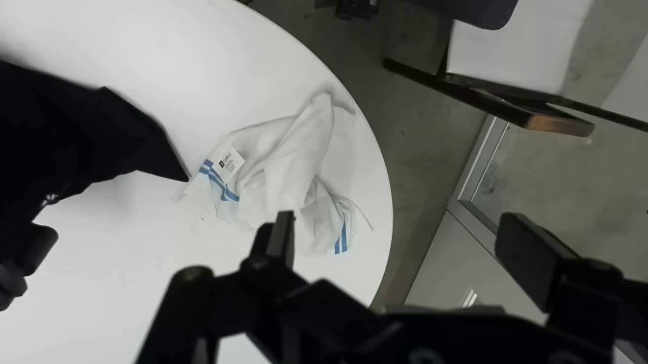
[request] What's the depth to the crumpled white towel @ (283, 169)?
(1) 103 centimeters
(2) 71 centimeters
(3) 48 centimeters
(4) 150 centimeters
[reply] 3
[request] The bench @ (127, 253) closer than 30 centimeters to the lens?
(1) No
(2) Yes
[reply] 1
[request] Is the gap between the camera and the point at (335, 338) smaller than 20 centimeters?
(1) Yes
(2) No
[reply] 1
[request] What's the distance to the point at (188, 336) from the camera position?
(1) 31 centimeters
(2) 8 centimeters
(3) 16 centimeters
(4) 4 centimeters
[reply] 2
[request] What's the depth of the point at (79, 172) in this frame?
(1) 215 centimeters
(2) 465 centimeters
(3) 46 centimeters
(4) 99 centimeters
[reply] 3
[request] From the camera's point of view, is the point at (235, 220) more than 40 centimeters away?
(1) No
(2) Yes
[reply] 2
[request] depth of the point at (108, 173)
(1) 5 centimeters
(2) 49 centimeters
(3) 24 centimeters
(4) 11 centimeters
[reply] 2
